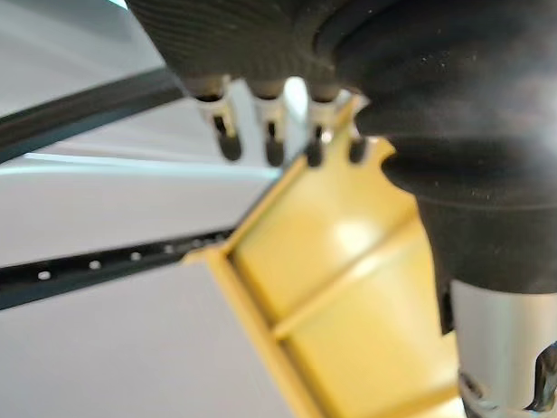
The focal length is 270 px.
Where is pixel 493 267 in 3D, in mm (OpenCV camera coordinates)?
(59, 16, 74)

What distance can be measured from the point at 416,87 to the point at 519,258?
4.5 cm

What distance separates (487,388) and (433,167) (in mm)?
98

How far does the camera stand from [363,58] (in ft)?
0.19

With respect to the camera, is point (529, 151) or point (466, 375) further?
point (466, 375)

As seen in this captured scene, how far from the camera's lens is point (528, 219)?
0.179ft

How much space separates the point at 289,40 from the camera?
7.0cm

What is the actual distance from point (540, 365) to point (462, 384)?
0.116 ft

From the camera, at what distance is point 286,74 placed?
0.09 metres

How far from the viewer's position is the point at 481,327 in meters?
0.09

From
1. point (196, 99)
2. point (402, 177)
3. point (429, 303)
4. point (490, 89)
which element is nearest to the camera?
point (490, 89)

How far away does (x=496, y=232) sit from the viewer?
6.1 cm

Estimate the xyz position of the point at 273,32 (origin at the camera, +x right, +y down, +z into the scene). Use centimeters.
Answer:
(-0.1, -4.2, 6.7)

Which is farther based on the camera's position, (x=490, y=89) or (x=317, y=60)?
(x=317, y=60)

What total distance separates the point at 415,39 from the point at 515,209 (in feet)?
0.12

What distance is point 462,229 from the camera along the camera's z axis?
7.5 centimetres

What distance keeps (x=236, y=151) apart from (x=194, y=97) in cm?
3.8

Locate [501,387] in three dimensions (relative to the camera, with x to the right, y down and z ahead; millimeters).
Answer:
(82, 66, 97)

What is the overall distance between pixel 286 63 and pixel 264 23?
0.055 feet

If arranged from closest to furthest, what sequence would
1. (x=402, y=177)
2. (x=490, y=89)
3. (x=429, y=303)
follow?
(x=490, y=89), (x=402, y=177), (x=429, y=303)

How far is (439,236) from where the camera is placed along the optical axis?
84mm

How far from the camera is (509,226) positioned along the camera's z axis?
0.06 meters

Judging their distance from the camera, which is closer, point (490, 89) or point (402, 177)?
point (490, 89)
